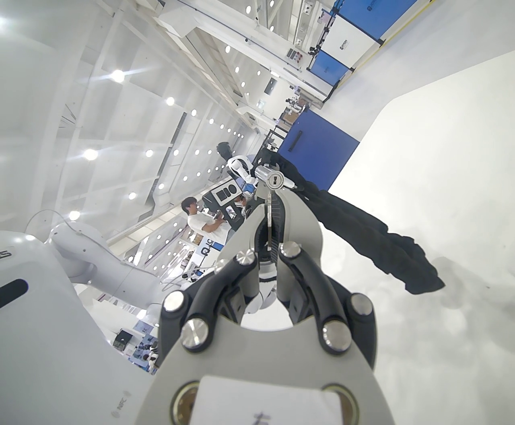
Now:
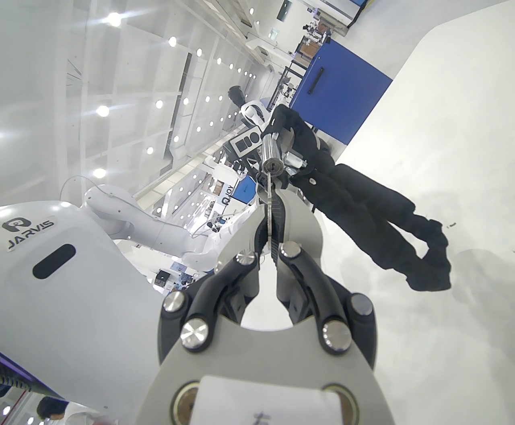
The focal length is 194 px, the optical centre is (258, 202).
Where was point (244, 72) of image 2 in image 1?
[233, 132]
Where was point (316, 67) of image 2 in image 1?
[295, 130]
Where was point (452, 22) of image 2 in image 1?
[407, 94]
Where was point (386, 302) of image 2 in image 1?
hidden
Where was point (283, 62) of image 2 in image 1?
[268, 126]
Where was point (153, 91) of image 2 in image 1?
[144, 141]
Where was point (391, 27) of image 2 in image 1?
[357, 103]
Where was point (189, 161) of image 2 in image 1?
[171, 209]
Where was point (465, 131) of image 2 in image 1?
[428, 179]
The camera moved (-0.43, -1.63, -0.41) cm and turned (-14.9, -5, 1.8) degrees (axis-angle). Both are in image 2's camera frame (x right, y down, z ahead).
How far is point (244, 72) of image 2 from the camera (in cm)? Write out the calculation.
Match in image 1: (233, 132)
Lens distortion: small
With the camera's turn undone = (233, 132) rotated by (14.9, 5, -1.8) degrees = (244, 69)
Disparity in y = 69 - 72 = -3 px, too small to triangulate
Depth by eye ~ 571.5 cm
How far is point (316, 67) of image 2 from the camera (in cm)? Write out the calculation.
Match in image 1: (295, 130)
Lens distortion: small
With the camera's turn undone = (295, 130) rotated by (14.9, 5, -1.8) degrees = (316, 61)
Disparity in y = 61 - 67 = -6 px, too small to triangulate
Depth by eye ~ 97.3 cm
